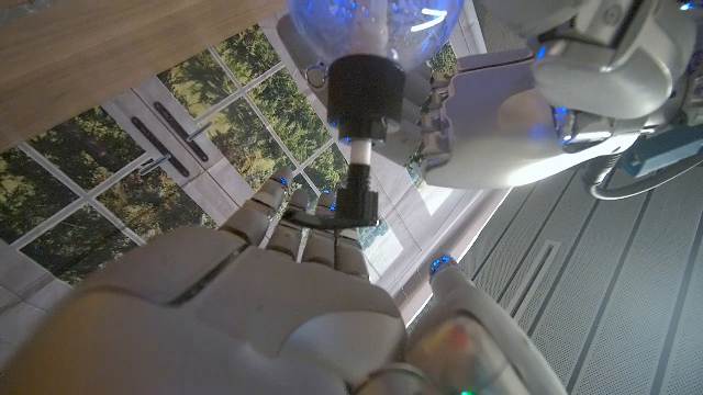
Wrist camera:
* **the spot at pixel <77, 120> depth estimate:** 417mm
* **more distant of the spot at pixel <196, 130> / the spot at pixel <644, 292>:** the spot at pixel <644, 292>
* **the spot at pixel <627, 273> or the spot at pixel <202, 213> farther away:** the spot at pixel <627, 273>
